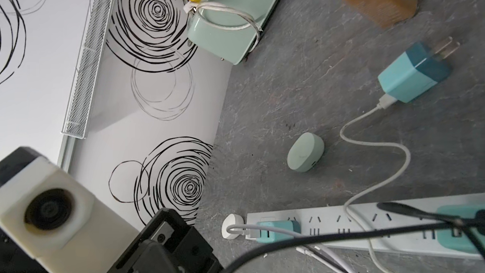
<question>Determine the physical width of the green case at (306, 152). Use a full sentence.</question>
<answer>The green case at (306, 152) has a width of 5.1 cm.</answer>
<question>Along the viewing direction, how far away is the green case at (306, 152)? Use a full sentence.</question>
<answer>The green case at (306, 152) has a depth from the camera of 39.7 cm.</answer>
